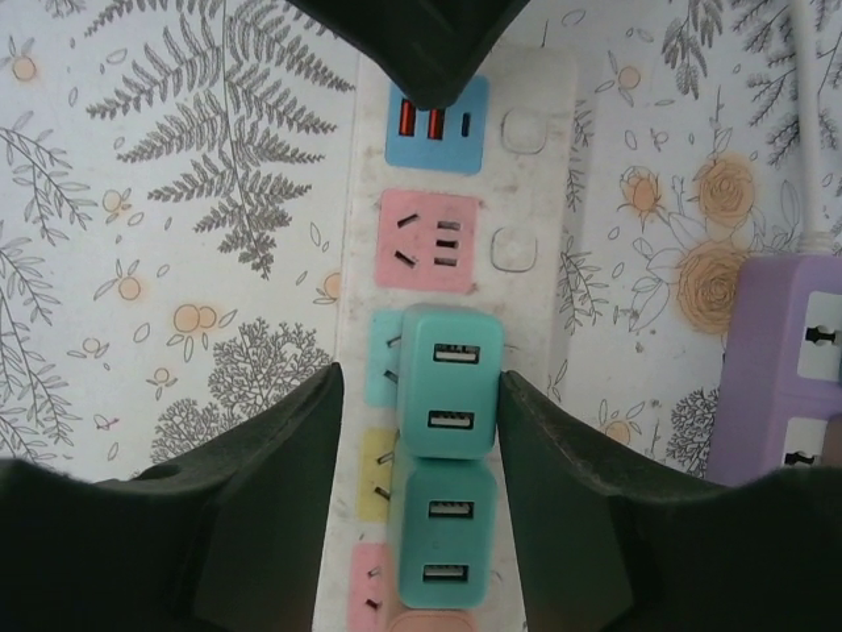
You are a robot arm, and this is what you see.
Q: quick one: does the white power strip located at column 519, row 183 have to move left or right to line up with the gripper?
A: Left.
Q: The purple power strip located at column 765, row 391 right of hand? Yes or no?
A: Yes.
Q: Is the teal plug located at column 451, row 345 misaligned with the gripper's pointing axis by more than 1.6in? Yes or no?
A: No.
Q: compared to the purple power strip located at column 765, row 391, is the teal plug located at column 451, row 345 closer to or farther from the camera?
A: Closer.
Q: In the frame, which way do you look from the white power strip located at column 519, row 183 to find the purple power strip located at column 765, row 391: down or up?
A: Down.
